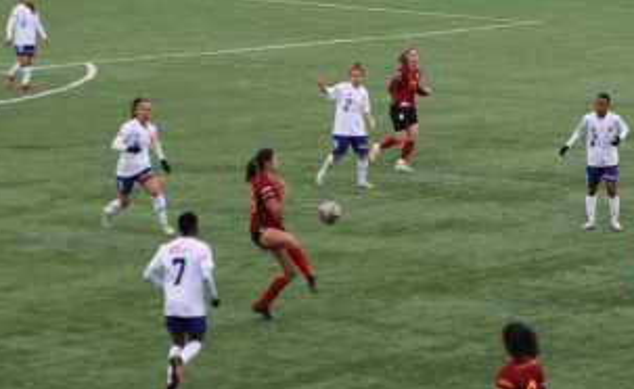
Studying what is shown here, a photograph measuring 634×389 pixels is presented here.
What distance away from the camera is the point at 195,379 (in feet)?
67.9

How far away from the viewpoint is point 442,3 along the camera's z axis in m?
59.7

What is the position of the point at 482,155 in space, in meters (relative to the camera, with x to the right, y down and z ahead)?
(2.86, -0.67, 33.84)

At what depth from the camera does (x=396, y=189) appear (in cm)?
3104

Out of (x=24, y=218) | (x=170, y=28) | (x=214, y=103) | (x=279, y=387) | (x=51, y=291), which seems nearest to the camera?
(x=279, y=387)

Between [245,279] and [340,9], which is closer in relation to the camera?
[245,279]

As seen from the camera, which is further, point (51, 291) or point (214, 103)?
point (214, 103)

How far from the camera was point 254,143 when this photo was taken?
35.5m

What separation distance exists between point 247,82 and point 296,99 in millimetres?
2732

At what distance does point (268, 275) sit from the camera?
25498 millimetres

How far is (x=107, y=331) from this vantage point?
2257 cm

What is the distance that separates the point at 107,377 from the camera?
68.0 feet

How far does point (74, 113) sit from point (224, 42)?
11640 millimetres

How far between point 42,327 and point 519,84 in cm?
2139

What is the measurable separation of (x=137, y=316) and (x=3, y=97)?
61.6 ft

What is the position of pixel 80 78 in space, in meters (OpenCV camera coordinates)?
(-5.29, -2.60, 44.06)

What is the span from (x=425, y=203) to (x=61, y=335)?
890 cm

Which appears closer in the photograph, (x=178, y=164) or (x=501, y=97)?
(x=178, y=164)

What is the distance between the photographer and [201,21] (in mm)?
54782

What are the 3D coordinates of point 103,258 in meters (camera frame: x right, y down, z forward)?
(-2.85, 0.85, 26.33)

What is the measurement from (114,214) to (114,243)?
1022 millimetres

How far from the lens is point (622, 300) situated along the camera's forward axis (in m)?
24.0

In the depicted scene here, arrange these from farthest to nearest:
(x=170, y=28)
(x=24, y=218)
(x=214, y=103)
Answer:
(x=170, y=28) → (x=214, y=103) → (x=24, y=218)
